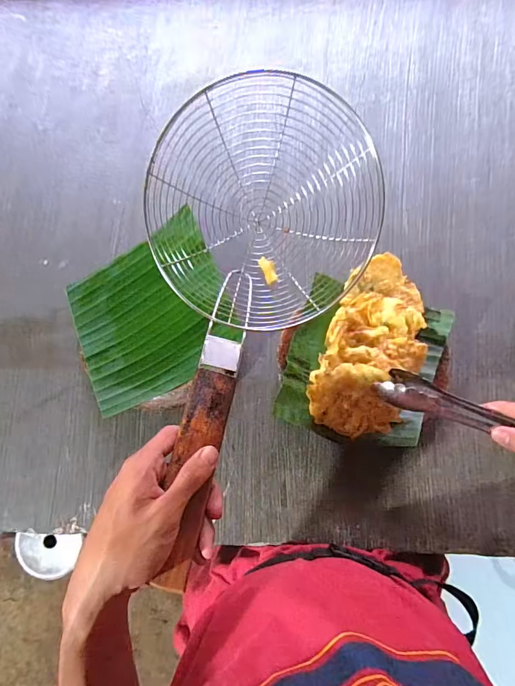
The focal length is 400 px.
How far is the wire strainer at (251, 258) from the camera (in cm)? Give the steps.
Edges: (182, 106), (182, 587)
True size: about 41.6 cm
Size in the image = 587 - 106 = 481 px
Distance from the camera = focal length * true size / size in the image = 400 * 41.6 / 481 = 34.6 cm
